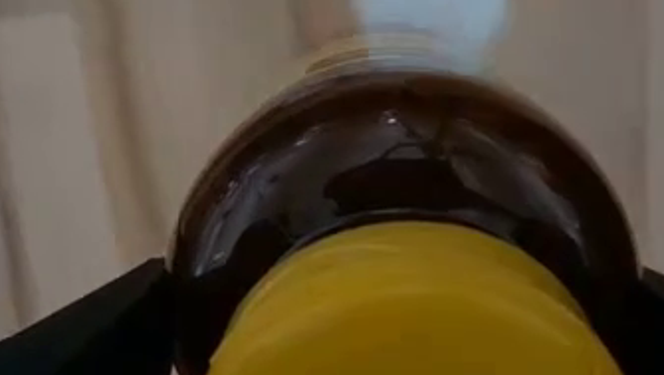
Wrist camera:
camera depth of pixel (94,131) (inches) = 11.1
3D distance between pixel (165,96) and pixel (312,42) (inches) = 2.7
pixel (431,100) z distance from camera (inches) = 3.5
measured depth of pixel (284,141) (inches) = 3.5
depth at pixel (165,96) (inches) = 10.9
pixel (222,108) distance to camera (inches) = 10.8
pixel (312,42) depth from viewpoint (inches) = 10.5
